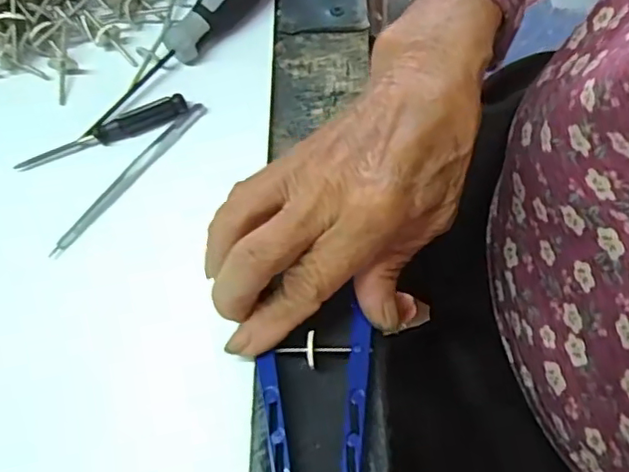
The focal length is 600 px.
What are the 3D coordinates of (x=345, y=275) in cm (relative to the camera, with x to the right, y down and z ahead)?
(1.2, 1.5, 22.7)

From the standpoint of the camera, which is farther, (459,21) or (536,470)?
(536,470)

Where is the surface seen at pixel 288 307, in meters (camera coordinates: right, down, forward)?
(-0.010, 0.028, 0.232)

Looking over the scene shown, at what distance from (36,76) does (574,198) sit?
297 mm

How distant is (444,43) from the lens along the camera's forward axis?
0.241 m

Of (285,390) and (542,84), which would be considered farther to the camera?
(542,84)

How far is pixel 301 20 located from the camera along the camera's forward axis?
34.9cm

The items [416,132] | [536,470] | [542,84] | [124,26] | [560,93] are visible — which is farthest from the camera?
[124,26]

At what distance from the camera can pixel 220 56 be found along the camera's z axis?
34.7 centimetres

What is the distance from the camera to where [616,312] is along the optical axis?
24.2 centimetres

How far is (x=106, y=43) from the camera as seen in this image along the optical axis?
35.2 cm

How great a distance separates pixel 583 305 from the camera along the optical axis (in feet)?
0.845

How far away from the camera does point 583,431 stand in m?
0.261

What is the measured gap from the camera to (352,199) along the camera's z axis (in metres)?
0.213

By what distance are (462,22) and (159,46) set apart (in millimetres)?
180

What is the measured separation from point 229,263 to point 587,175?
0.472 feet

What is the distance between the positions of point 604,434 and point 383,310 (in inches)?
4.35

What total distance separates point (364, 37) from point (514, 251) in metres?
0.150

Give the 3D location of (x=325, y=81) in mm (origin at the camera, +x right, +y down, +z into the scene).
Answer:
(6, -86, 334)

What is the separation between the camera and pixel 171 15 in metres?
0.365

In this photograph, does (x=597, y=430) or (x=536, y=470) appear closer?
(x=597, y=430)

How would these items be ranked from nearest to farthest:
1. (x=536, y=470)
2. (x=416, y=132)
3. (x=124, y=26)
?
(x=416, y=132) → (x=536, y=470) → (x=124, y=26)

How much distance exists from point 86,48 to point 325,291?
0.230 meters
